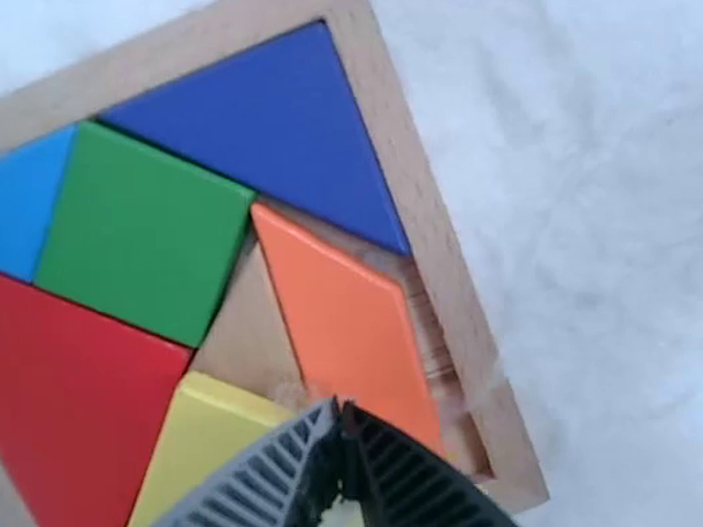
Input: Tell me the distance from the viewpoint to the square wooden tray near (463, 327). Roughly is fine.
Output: 13 cm.
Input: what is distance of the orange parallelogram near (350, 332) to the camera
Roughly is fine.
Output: 13 cm.
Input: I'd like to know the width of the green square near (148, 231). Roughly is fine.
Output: 4 cm.
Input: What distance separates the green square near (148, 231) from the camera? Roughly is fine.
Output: 12 cm.
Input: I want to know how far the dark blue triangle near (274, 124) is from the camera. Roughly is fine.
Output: 12 cm.
